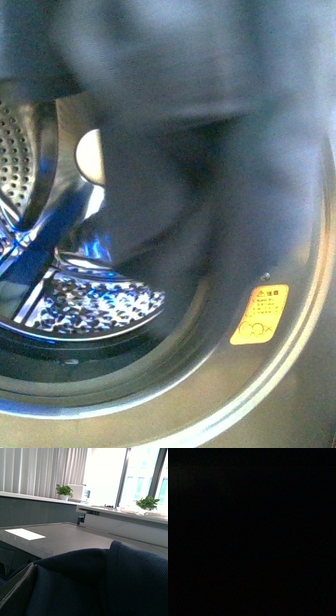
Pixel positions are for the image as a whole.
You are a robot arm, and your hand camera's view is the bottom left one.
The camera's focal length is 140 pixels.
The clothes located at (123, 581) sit 8 centimetres from the camera.
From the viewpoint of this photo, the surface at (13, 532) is 45 centimetres away.
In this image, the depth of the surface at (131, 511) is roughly 78 centimetres.
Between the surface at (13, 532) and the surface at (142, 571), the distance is 46 centimetres.
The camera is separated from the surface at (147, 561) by 8 centimetres.
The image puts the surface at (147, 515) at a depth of 71 centimetres.
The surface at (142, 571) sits 7 centimetres from the camera.
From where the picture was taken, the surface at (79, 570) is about 9 centimetres away.
